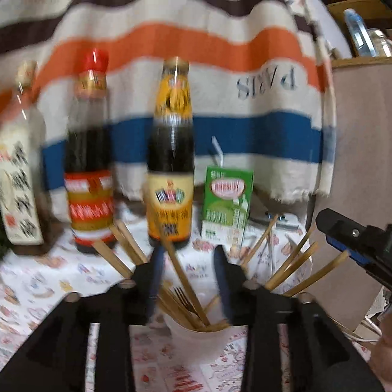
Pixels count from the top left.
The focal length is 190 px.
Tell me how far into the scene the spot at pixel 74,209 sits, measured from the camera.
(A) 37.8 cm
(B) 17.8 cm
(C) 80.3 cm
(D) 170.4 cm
B
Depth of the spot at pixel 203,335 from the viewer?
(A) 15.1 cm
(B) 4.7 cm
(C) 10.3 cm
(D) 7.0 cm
A
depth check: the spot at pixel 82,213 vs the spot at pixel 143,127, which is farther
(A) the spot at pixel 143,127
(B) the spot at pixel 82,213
A
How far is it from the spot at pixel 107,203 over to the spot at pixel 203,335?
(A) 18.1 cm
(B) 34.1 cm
A
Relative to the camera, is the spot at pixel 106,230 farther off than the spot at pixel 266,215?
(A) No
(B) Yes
A
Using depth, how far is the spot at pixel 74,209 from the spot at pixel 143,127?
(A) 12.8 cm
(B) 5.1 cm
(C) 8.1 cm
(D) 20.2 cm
A
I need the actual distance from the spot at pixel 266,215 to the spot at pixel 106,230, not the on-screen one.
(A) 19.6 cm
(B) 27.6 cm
B
